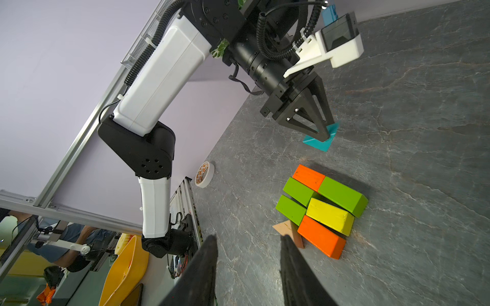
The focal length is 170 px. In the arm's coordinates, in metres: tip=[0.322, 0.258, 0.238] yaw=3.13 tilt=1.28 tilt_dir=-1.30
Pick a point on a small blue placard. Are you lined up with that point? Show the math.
Small blue placard: pixel (314, 142)
Going straight down, the gripper lands at: (368, 281)
Gap right in the picture ≈ 0.011 m (measured parallel to the ground, though from here the point appears left of the landing spot)
Gap up in the picture ≈ 0.162 m
Picture right, in the arm's axes = (cos(yaw), sin(yaw)) = (cos(3.13), sin(3.13)) = (-1.000, 0.012)
Picture up, in the arm's axes = (-sin(yaw), cos(yaw)) = (-0.012, -1.000)
Move = gap right × picture right + gap up × picture up = 0.011 × (-1.000, 0.012) + 0.162 × (-0.012, -1.000) = (-0.013, -0.162) m
Target = tip + move = (0.322, 0.258) + (-0.013, -0.162) = (0.309, 0.096) m
Length of the move = √((-0.013)² + (-0.162)²) = 0.163 m
Lined up (within 0.02 m)? 0.163 ≥ 0.02, so no
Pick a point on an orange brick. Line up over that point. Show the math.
Orange brick: pixel (330, 243)
Going straight down, the gripper lands at: (368, 281)
Gap right in the picture ≈ -0.022 m
Gap up in the picture ≈ 0.040 m
Picture right, in the arm's axes = (cos(yaw), sin(yaw)) = (cos(3.13), sin(3.13)) = (-1.000, 0.012)
Picture up, in the arm's axes = (-sin(yaw), cos(yaw)) = (-0.012, -1.000)
Move = gap right × picture right + gap up × picture up = -0.022 × (-1.000, 0.012) + 0.040 × (-0.012, -1.000) = (0.022, -0.040) m
Target = tip + move = (0.322, 0.258) + (0.022, -0.040) = (0.344, 0.218) m
Length of the move = √(0.022² + (-0.040)²) = 0.046 m
Already lined up (within 0.02 m)? 0.046 ≥ 0.02, so no
